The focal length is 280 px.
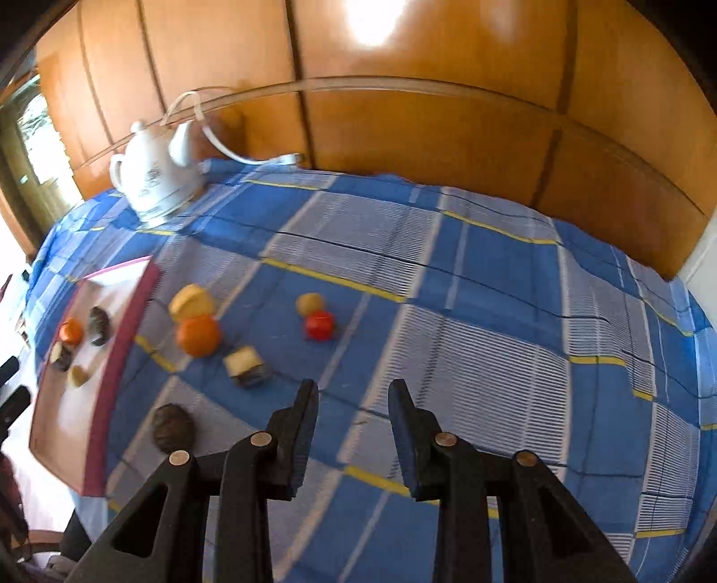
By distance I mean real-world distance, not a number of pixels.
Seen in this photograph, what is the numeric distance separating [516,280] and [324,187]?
0.966 ft

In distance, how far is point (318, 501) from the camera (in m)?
0.159

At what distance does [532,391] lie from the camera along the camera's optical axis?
0.635ft

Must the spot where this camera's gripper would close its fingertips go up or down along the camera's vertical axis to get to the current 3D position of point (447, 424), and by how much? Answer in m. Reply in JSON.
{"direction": "down", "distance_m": 0.047}

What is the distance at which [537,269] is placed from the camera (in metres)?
0.266

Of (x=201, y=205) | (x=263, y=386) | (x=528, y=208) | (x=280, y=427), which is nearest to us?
(x=280, y=427)

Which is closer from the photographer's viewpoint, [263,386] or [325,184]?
[263,386]

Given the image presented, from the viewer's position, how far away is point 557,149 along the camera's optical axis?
25.4cm

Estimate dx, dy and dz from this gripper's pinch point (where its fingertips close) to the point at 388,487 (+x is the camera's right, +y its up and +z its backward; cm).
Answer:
(2.4, -8.4, -3.3)

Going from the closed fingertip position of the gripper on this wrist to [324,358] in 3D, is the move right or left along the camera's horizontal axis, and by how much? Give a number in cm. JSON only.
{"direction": "left", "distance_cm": 2.4}

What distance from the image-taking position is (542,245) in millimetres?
281

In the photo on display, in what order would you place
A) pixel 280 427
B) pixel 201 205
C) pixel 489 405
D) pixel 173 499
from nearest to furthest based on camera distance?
1. pixel 173 499
2. pixel 280 427
3. pixel 489 405
4. pixel 201 205

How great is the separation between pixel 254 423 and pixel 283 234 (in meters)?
0.224

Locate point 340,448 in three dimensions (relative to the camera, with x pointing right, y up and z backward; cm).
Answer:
(-0.8, -9.8, -18.3)

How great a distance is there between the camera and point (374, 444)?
0.183 m

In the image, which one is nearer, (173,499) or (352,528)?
(173,499)

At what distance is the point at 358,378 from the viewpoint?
0.708 ft

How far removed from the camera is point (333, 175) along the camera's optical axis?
0.404 meters

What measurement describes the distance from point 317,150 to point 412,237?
261mm

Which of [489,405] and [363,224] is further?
[363,224]

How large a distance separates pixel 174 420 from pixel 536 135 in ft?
1.709

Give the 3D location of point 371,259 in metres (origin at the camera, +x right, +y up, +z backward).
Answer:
(0.021, 0.057, -0.288)

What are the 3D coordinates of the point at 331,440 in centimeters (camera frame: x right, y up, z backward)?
(-1.5, -9.3, -18.7)

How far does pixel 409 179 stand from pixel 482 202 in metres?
0.126

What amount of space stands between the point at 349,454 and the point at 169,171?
1.565 feet

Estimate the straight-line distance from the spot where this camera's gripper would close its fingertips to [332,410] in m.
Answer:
0.083

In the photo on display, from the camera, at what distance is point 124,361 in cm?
21.7
